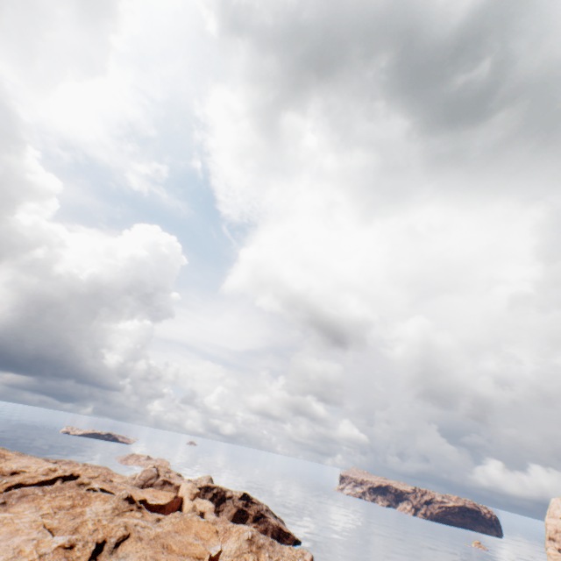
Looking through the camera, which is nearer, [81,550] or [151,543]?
[81,550]

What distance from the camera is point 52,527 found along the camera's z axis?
3959 cm

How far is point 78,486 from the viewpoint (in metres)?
57.6

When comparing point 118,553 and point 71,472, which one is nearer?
point 118,553

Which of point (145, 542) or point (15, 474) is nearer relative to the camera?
point (145, 542)

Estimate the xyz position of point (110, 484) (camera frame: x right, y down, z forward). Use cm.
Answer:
(-4191, 5036, 6931)

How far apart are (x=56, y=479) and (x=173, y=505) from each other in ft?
90.6

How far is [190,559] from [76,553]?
14539 mm

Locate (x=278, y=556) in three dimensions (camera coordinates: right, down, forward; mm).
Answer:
(-447, 56205, 57188)

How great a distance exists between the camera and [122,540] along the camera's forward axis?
37.6 meters

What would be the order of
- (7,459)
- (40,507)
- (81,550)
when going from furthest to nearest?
(7,459) → (40,507) → (81,550)

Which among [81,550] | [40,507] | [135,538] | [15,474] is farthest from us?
[15,474]

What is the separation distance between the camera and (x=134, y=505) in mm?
54031

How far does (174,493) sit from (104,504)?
2722 cm

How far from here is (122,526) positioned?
39.9 meters

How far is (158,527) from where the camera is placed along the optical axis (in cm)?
4625

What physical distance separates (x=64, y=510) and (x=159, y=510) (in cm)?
2620

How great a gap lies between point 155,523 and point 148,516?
281 inches

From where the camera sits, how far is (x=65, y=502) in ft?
159

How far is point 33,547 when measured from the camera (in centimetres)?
3241

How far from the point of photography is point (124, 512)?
51.2 m

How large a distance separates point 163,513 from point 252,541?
23652 mm

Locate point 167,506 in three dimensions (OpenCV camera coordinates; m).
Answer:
(-27.31, 54.72, 68.00)
